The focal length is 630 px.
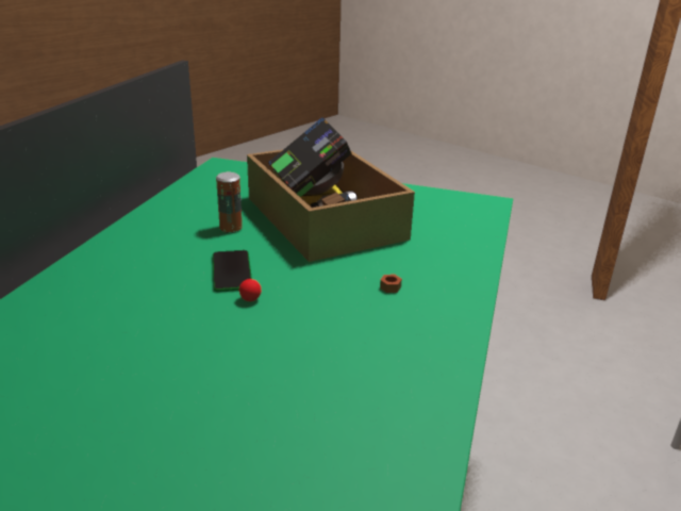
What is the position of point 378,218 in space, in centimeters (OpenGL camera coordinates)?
(8.4, 8.1, -139.7)

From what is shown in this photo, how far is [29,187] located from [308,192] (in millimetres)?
613

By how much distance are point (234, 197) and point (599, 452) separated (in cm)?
151.4

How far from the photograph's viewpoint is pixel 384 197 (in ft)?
4.525

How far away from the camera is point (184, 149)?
1.883m

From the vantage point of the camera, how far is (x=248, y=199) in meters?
1.649

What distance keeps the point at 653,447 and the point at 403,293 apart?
1400mm

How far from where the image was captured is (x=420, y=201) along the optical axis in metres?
1.667

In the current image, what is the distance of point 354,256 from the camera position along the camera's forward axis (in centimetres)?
139.0

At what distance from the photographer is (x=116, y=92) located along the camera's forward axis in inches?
60.23

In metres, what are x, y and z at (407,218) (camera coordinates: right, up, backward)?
(0.151, 0.083, -1.435)

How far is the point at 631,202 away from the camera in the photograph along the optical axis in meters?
2.715

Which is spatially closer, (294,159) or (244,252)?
(244,252)

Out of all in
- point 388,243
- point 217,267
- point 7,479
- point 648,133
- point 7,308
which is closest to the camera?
point 7,479

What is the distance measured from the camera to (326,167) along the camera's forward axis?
1.502m

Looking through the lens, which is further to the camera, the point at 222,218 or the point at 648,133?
the point at 648,133

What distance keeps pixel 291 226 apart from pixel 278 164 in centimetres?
17.5

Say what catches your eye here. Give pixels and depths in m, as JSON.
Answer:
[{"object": "nut", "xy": [391, 283], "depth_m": 1.249}, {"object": "phone", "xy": [230, 269], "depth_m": 1.305}, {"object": "can", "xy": [229, 202], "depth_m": 1.432}, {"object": "ball", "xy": [250, 290], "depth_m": 1.190}]
